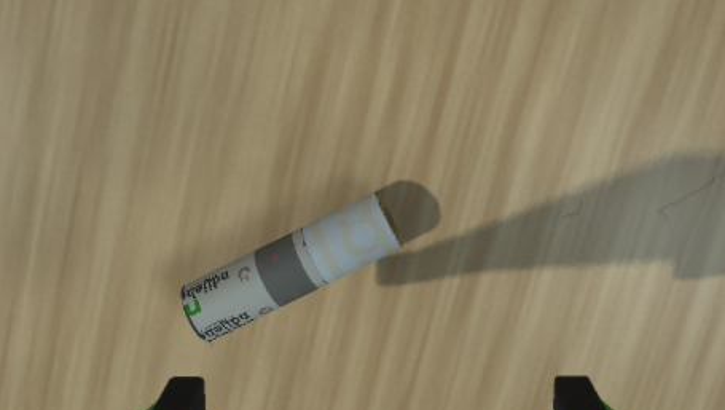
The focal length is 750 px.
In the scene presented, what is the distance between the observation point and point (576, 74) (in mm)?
170

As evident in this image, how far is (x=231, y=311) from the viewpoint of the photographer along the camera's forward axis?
0.554 feet

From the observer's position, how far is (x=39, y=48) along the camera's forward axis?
6.58 inches

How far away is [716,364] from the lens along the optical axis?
0.190 meters

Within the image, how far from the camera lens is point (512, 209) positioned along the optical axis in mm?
179

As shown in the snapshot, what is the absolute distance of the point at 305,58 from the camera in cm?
16.8

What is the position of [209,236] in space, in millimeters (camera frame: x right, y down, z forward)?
(-36, 7, 179)

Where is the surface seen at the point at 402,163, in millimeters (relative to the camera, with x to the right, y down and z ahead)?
(9, -10, 175)

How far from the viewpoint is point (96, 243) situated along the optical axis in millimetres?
179

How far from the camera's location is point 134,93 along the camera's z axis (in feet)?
0.558
